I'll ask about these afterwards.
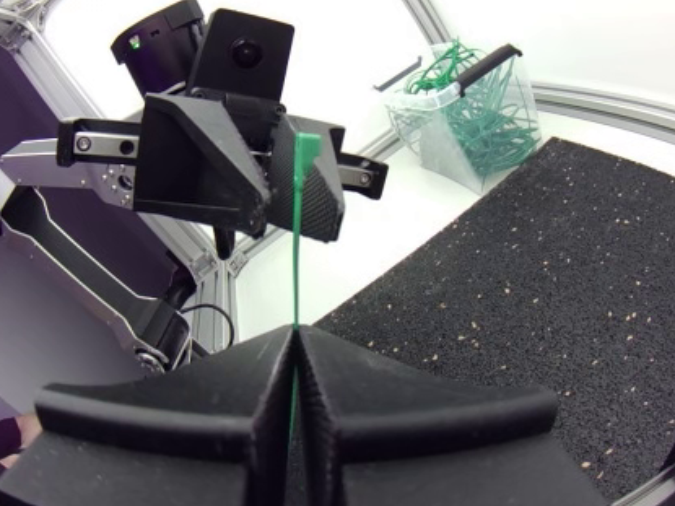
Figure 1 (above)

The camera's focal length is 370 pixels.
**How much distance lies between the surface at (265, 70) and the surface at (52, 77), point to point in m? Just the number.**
0.690

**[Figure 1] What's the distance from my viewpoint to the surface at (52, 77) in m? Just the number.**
0.519

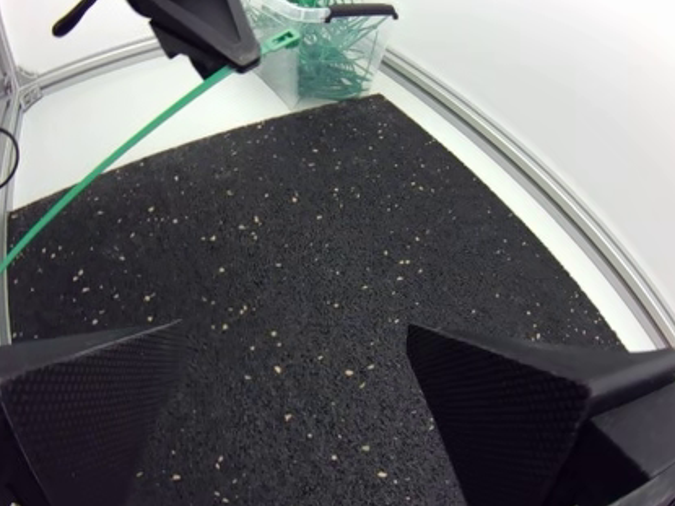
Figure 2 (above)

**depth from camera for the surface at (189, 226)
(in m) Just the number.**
0.363

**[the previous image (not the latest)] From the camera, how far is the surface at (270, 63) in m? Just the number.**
0.167

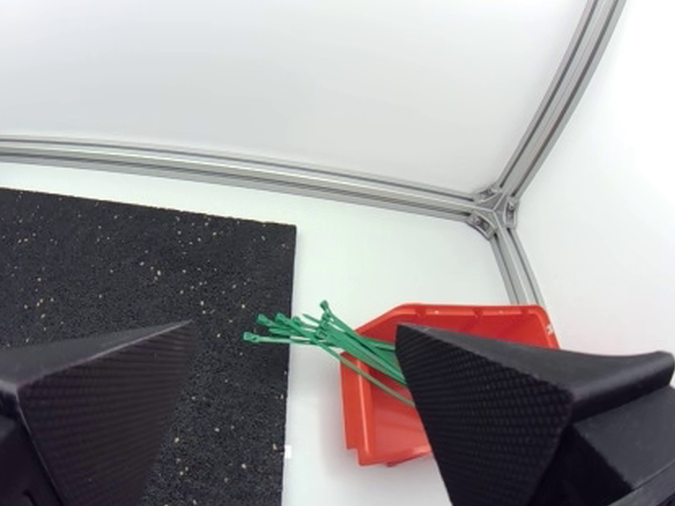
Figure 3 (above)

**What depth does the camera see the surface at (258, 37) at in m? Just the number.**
0.433

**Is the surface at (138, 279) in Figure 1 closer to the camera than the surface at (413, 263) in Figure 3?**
no

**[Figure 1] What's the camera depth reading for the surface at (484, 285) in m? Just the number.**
0.376

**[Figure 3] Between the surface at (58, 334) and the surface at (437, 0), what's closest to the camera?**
surface at (58, 334)

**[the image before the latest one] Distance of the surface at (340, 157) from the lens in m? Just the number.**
0.461

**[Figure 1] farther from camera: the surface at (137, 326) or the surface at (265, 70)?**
surface at (137, 326)

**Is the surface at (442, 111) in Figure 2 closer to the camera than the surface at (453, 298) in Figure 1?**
no

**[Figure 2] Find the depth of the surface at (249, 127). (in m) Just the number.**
0.473

